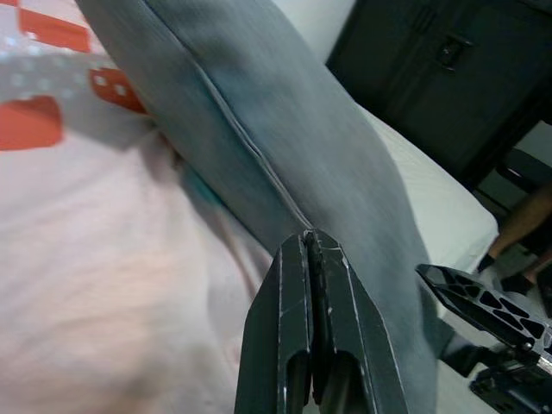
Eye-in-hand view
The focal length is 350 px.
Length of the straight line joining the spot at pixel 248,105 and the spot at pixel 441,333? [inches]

about 7.6 inches

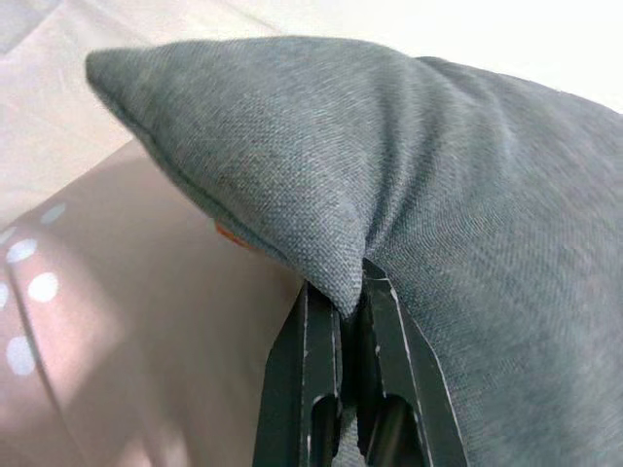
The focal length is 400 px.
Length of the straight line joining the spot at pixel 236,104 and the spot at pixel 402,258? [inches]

about 2.2 inches

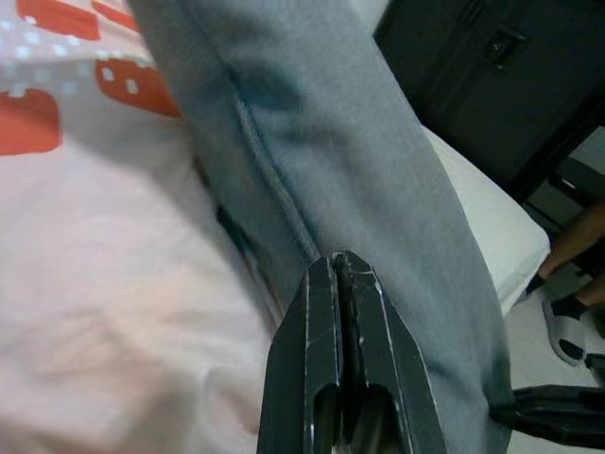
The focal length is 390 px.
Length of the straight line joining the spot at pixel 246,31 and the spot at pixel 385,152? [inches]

about 2.9 inches

